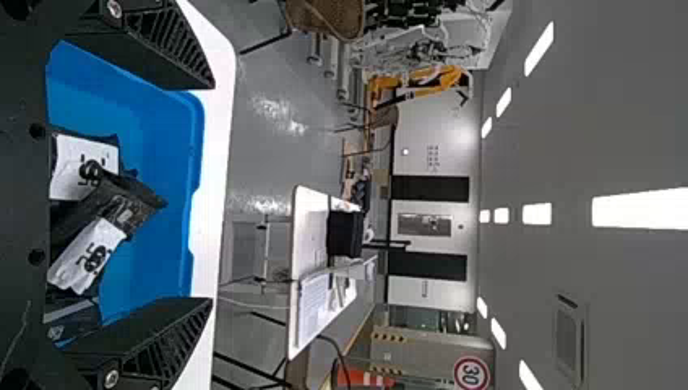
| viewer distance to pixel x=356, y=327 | 6.30m. |
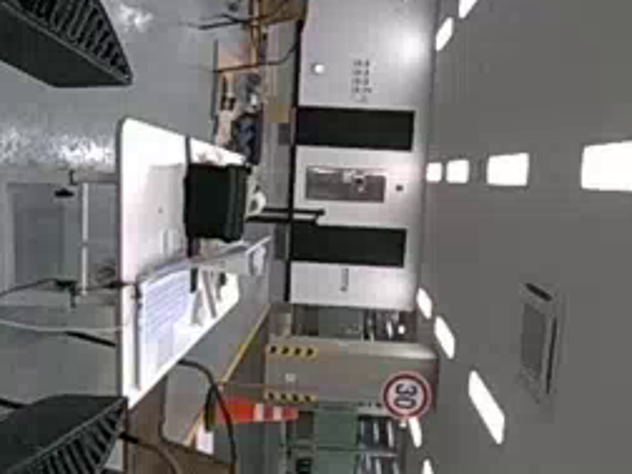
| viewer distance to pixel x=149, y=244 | 1.21m. |
